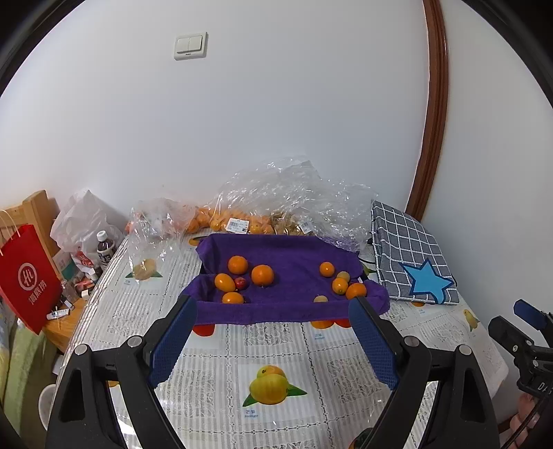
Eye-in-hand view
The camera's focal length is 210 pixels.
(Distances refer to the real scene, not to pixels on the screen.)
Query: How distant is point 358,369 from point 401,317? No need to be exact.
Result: 0.16 metres.
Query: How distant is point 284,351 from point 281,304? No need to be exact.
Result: 0.08 metres.
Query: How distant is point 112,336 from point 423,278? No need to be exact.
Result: 0.67 metres.
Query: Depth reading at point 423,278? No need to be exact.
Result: 0.42 metres.
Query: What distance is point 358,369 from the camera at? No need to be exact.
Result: 0.27 metres.
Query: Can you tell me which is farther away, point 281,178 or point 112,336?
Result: Point 281,178.
